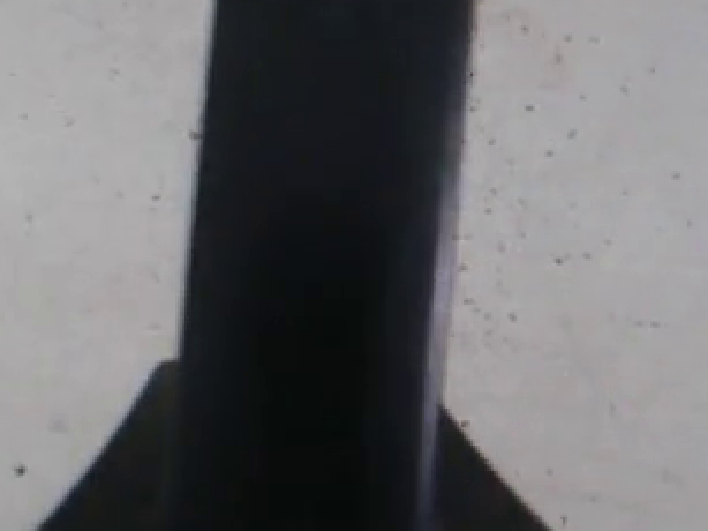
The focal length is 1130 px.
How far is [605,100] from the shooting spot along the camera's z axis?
0.158 metres

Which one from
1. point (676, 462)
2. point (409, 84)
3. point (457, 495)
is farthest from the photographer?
point (676, 462)

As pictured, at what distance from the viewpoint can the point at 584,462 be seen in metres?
0.157

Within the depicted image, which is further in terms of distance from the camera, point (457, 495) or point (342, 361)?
point (457, 495)

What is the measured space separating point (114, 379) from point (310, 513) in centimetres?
9.6

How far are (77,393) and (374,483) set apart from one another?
0.328ft

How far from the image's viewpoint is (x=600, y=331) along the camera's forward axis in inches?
6.19

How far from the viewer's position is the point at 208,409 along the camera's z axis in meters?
0.072

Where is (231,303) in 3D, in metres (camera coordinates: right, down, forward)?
(-0.008, 0.002, 0.071)

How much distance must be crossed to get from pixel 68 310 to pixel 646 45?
3.52 inches

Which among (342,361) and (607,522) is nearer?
(342,361)

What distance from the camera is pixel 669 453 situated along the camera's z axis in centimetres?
15.7

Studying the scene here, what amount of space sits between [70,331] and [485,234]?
60 millimetres

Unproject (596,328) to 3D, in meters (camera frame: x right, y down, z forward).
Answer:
(0.032, 0.008, 0.157)

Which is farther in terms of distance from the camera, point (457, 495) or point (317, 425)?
point (457, 495)

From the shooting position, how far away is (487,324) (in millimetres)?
158

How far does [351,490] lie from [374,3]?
0.098 ft

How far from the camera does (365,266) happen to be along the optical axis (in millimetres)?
70

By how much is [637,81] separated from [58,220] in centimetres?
8.4

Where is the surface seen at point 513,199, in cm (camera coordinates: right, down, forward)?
(2.2, -0.9, 15.8)

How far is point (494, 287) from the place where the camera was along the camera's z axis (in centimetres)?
15.8

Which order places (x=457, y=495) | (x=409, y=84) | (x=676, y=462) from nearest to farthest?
(x=409, y=84), (x=457, y=495), (x=676, y=462)

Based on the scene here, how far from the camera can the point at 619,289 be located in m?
0.157
